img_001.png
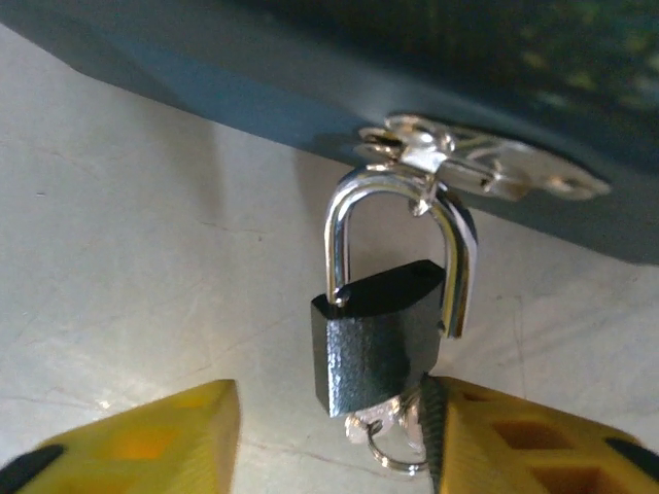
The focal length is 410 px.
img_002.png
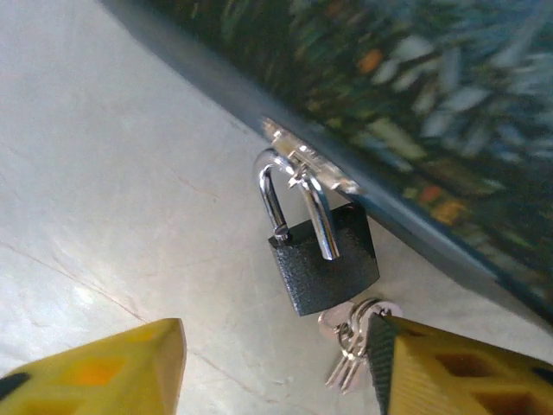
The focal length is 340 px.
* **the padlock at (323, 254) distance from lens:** 0.104 meters
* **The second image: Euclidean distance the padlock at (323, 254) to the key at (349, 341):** 0.044 meters
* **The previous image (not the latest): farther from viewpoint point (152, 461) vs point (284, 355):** point (284, 355)
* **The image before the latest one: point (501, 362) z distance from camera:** 0.111 meters
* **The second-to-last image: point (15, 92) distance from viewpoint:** 0.095 meters
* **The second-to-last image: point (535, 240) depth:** 0.108 meters
